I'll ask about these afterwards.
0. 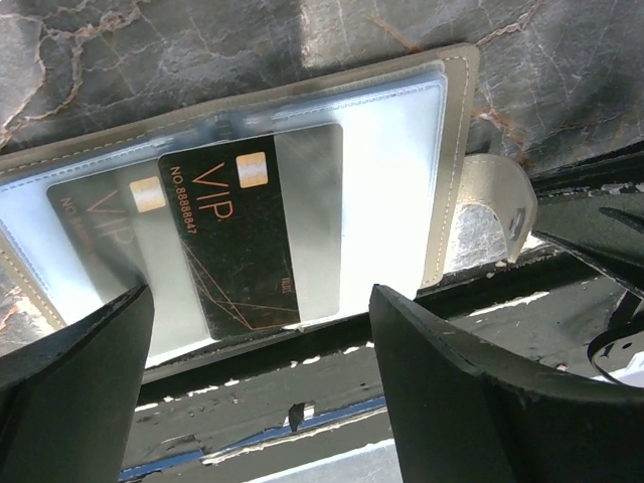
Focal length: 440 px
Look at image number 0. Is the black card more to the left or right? left
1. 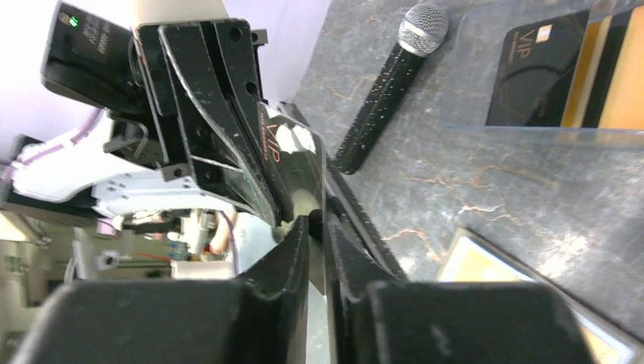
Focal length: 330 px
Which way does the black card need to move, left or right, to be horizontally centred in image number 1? left
